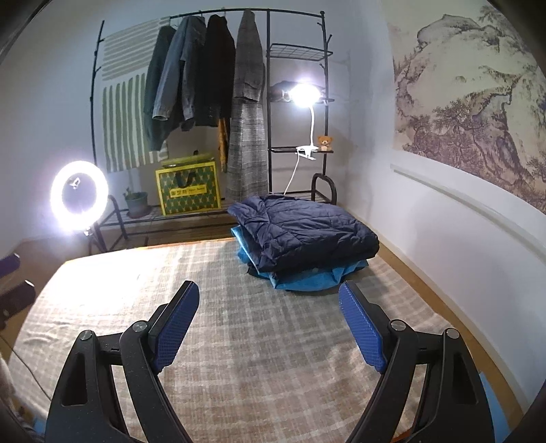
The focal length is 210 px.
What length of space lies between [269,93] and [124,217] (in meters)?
1.121

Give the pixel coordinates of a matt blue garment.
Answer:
(307, 278)

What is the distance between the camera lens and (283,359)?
0.976 ft

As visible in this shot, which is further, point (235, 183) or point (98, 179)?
point (235, 183)

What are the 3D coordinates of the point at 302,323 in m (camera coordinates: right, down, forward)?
(0.064, 0.184, 0.365)

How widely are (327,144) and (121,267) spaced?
1.147m

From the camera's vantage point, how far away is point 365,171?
137.2 cm

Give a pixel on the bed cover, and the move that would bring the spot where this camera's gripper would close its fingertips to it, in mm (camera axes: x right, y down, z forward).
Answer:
(239, 341), offset (-53, 168, 202)

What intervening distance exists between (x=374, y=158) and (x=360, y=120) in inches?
12.87

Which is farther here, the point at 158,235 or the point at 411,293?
the point at 158,235

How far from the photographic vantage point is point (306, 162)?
152.4cm

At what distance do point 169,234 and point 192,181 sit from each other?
20.84 inches

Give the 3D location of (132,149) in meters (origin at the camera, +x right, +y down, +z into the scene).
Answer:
(-0.744, -0.420, 0.913)

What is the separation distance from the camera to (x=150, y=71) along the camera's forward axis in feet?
2.047

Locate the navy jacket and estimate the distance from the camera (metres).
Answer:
[307,235], 0.415 metres

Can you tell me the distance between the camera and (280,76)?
1.257 meters

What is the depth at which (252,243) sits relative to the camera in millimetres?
437

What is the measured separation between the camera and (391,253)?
1.145 meters

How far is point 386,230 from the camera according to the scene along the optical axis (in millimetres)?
1229
